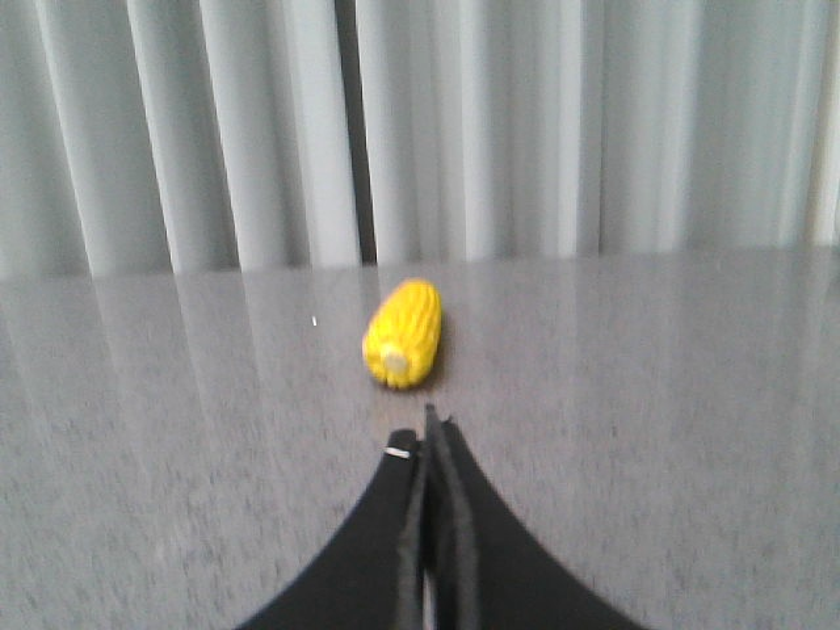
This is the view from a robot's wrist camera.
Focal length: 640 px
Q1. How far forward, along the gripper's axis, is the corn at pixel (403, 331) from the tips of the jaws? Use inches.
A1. ~12.4 inches

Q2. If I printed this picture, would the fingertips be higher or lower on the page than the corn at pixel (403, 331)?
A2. Lower

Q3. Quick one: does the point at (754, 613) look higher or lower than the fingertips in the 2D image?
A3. Lower

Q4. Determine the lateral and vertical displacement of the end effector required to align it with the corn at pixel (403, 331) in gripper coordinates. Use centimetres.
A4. Left: 1.4 centimetres, down: 10.8 centimetres

